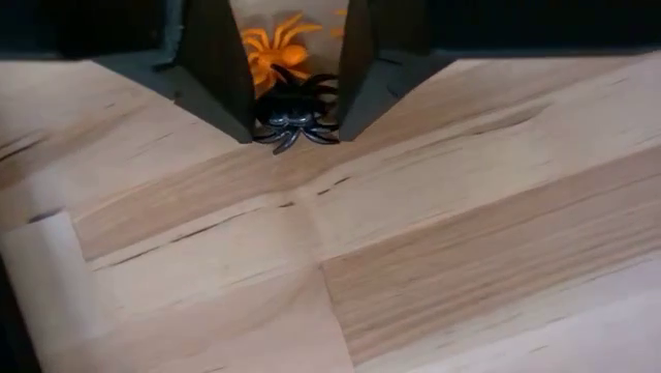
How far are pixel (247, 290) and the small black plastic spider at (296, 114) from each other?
Straight line: 59 millimeters.
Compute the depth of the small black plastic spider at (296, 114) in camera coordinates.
102 millimeters.
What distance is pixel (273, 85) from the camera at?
Roughly 106 millimeters from the viewpoint.
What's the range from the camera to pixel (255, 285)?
Around 110 millimeters.
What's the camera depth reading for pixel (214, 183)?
The camera is 110 millimeters from pixel (214, 183).
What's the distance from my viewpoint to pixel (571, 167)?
It's 106 millimeters away.
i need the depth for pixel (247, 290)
Estimated at 110 millimeters.
